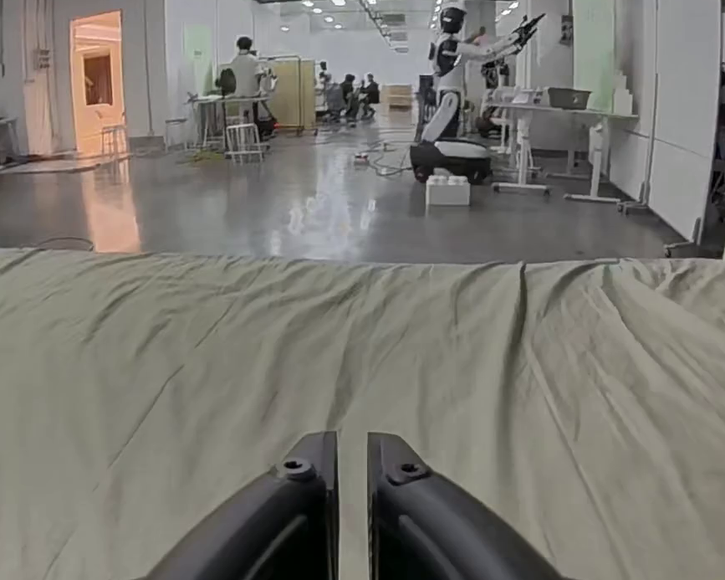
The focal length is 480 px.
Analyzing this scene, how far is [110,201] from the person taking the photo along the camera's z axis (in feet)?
12.74

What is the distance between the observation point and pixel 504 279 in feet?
2.88

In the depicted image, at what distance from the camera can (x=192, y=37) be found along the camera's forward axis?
630.2cm

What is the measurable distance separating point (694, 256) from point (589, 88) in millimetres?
1927

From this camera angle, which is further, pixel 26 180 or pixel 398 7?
pixel 398 7

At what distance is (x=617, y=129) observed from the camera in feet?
11.66

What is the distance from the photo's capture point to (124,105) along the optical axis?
20.291 feet

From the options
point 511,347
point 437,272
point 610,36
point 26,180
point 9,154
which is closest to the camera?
point 511,347

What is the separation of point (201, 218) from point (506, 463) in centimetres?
322.3

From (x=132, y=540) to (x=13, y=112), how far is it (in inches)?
307.25

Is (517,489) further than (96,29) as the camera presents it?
No

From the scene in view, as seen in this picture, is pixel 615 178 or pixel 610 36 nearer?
pixel 610 36

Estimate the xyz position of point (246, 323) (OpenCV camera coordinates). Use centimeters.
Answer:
(-18.0, 5.4, 72.5)

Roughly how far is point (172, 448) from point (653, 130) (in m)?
3.52

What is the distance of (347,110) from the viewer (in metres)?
6.63

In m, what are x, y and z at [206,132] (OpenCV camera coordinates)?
(-2.234, -2.217, 6.291)

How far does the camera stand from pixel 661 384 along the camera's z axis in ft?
1.77

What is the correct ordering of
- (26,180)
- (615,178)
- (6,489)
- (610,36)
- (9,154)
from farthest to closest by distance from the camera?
(9,154), (26,180), (615,178), (610,36), (6,489)

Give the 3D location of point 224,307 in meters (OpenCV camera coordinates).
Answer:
(-0.230, 0.032, 0.775)

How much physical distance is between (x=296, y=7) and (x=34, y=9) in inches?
166.21

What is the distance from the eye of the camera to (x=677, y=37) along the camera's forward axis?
225.9 cm

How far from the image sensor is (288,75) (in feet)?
21.39

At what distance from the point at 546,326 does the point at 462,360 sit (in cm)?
17.2
